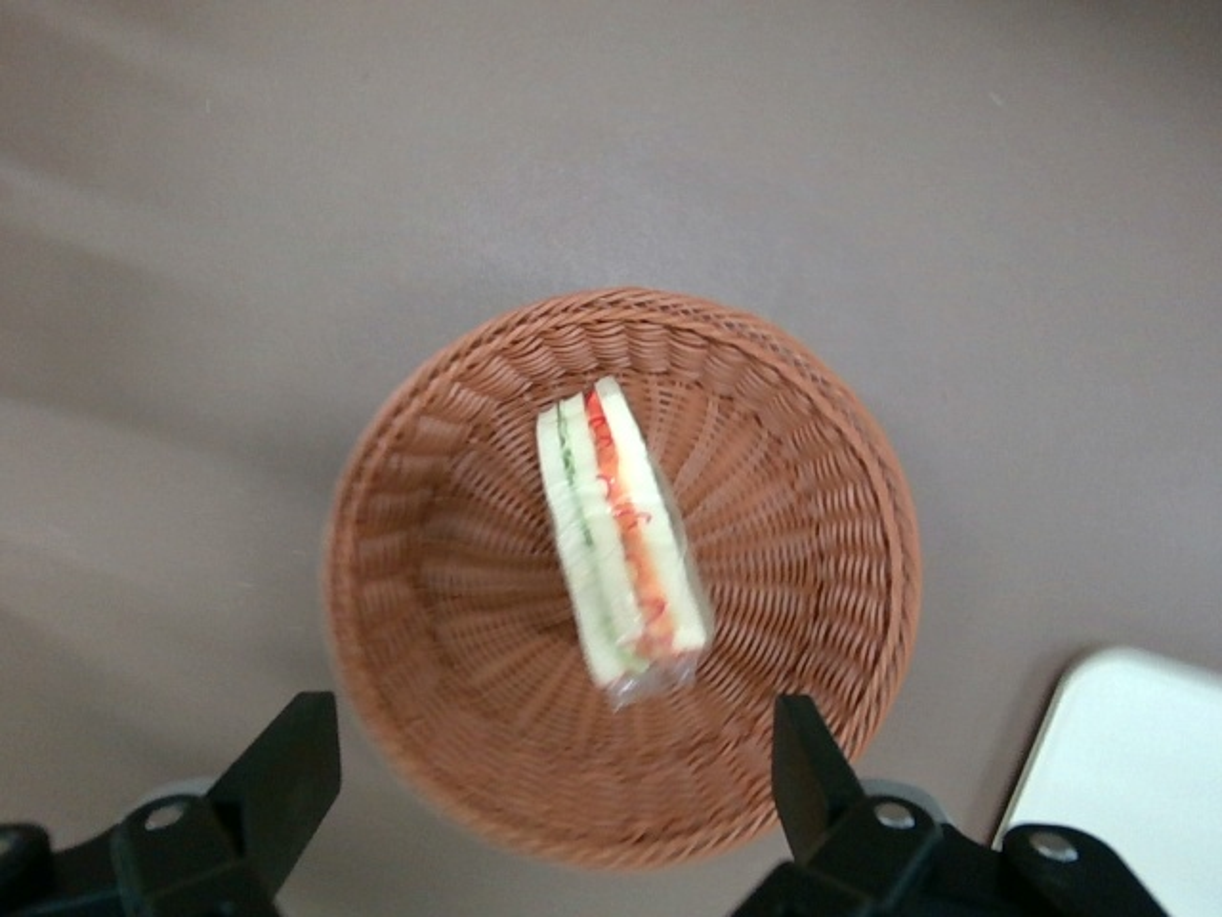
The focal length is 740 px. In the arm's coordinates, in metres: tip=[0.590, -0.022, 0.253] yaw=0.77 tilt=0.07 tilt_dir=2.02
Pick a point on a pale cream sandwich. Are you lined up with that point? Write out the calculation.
Pale cream sandwich: at (615, 539)
Where the gripper would land: (577, 559)
Gap right in the picture ≈ 0.016 m
Gap up in the picture ≈ 0.009 m
Picture right, in the arm's axes = (cos(yaw), sin(yaw)) = (cos(0.77), sin(0.77)) = (0.718, 0.696)
Picture up, in the arm's axes = (-sin(yaw), cos(yaw)) = (-0.696, 0.718)
Move = gap right × picture right + gap up × picture up = 0.016 × (0.718, 0.696) + 0.009 × (-0.696, 0.718) = (0.005, 0.018) m
Goal = tip + move = (0.590, -0.022) + (0.005, 0.018) = (0.595, -0.004) m
Distance to move = √(0.005² + 0.018²) = 0.019 m
Lined up (within 0.02 m)? 0.019 < 0.02, so yes
